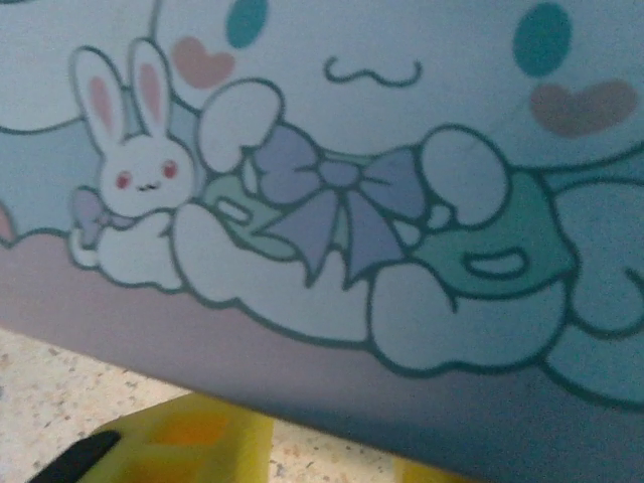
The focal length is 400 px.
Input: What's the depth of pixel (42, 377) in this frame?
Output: 0.137 meters
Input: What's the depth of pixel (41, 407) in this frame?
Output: 0.136 meters
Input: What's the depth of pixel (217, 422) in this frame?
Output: 0.071 meters
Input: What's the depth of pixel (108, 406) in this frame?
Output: 0.130 meters
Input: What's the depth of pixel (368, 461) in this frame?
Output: 0.110 meters
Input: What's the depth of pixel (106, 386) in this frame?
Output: 0.131 meters
